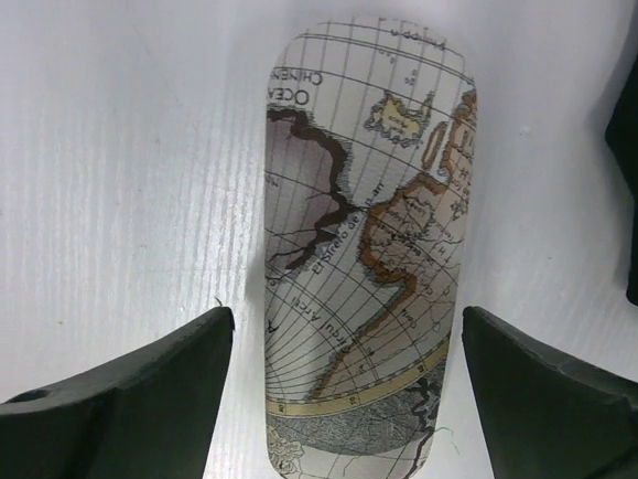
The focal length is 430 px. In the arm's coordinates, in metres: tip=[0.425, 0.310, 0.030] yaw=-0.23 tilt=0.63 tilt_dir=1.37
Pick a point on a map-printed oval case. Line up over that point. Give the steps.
Map-printed oval case: at (364, 254)
Where the gripper would land: (347, 314)
Gap right in the image ≈ 0.005 m
Gap up in the image ≈ 0.026 m
Image right, in the arm's axes = (cos(yaw), sin(yaw)) = (cos(-0.23), sin(-0.23)) = (0.974, -0.228)
Image up, in the arm's axes = (-sin(yaw), cos(yaw)) = (0.228, 0.974)
Move = gap right · image right + gap up · image up = 0.005 · (0.974, -0.228) + 0.026 · (0.228, 0.974) = (0.011, 0.024) m
Goal = tip + move = (0.425, 0.310) + (0.011, 0.024) = (0.436, 0.334) m
Length of the move = √(0.011² + 0.024²) = 0.026 m
Lined up already (within 0.02 m)? 0.026 ≥ 0.02, so no
